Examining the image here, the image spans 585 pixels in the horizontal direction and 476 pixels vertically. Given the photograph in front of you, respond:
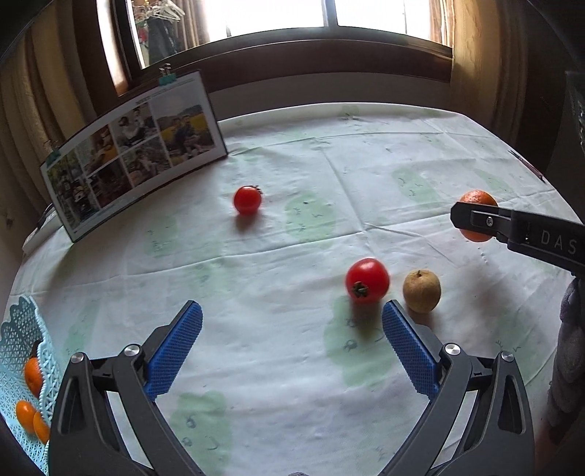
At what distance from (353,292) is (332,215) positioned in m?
0.087

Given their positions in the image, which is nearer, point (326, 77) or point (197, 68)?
point (197, 68)

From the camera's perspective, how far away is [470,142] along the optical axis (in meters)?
0.285

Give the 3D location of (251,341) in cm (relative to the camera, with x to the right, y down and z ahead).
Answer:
(-2.5, 6.4, 12.9)

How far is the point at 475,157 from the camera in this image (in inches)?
9.76

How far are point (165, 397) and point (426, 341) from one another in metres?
0.153

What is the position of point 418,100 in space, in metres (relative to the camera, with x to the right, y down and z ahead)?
(0.455, -0.494, 0.591)

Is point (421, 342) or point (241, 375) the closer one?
point (421, 342)

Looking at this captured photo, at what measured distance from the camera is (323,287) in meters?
0.151

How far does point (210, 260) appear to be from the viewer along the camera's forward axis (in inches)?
6.97

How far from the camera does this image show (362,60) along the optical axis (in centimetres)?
50.8

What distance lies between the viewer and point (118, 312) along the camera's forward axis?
149 millimetres

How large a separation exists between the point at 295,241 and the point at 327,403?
122mm

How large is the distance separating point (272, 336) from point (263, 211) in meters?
0.118

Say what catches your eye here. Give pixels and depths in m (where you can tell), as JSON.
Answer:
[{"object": "light blue basket", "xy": [18, 351]}, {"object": "large tomato", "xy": [367, 280], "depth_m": 0.125}, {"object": "photo board", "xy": [135, 146], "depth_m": 0.237}, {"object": "small tomato", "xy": [247, 199], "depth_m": 0.199}, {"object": "brown pear", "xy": [422, 291], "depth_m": 0.116}]

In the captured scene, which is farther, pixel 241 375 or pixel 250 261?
pixel 250 261

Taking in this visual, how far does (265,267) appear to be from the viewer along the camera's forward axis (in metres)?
0.167

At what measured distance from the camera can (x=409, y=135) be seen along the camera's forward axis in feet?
0.978
